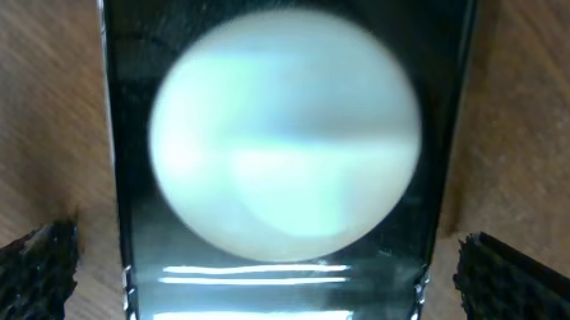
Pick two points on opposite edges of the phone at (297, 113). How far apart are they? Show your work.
True span ≈ 7.4 cm
Endpoints: (109, 113), (457, 114)
Span in the image = sqrt((457 - 109)^2 + (114 - 113)^2) = 348 px
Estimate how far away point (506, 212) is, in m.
0.106
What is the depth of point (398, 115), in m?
0.086
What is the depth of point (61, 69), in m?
0.087
